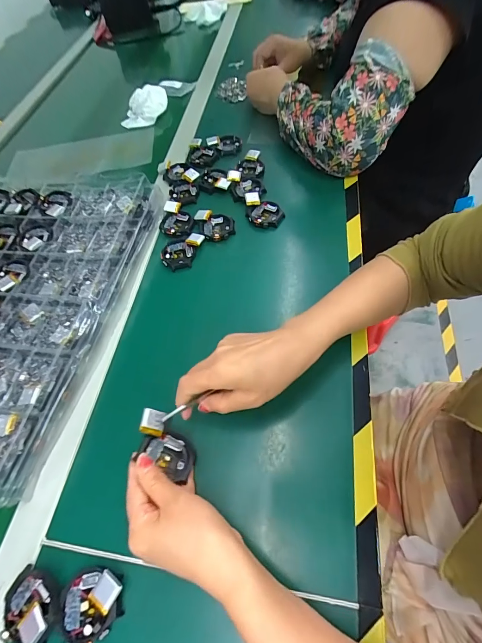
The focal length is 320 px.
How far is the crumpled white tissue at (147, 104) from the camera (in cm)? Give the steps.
Opposite edges: (121, 126), (164, 89)
Physical size ≈ 11.3 cm
Size in pixels = √((164 - 121)² + (126 - 89)²) = 57 px
Depth = focal length × physical size / size in pixels = 320 × 11.3 / 57 = 63.4 cm
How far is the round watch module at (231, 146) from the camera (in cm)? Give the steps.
Opposite edges: (217, 146), (242, 146)
Physical size ≈ 4.4 cm
Size in pixels = 242 - 217 = 25 px
Depth = focal length × physical size / size in pixels = 320 × 4.4 / 25 = 56.3 cm
